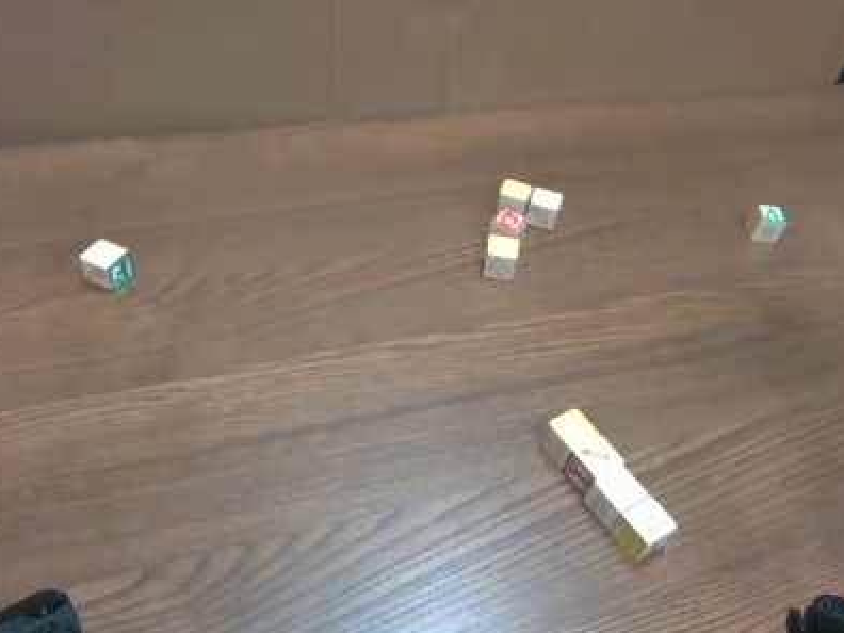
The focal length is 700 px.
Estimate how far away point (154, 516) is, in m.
0.485
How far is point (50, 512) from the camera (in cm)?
47.7
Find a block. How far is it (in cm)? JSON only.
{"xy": [109, 267], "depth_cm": 60.1}
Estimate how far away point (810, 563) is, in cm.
52.6
